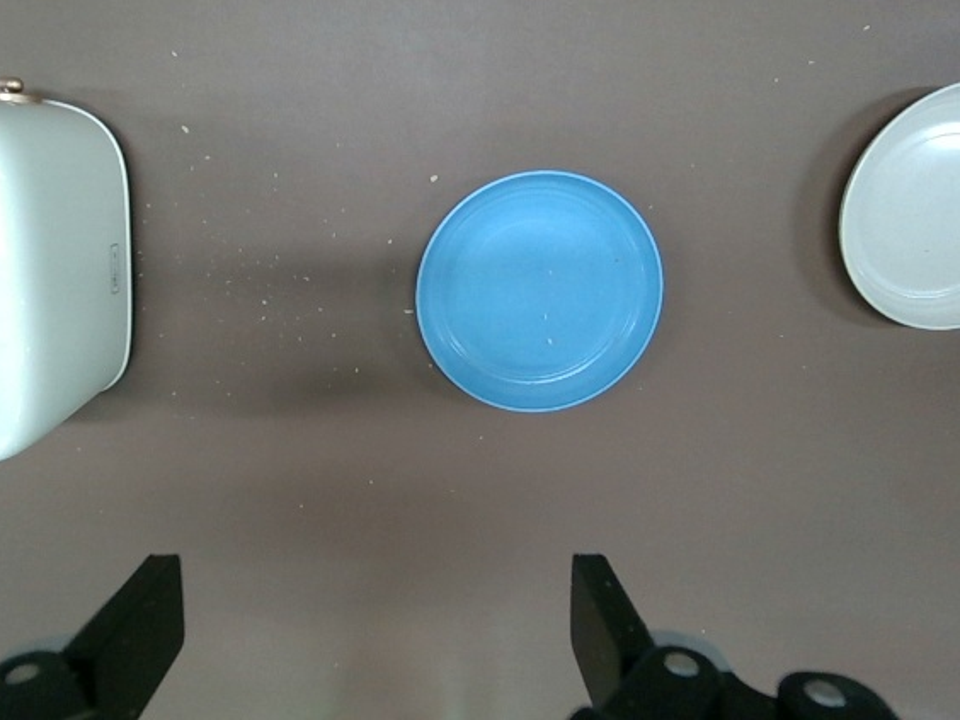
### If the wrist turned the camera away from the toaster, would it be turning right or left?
right

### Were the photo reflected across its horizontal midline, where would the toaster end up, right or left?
left

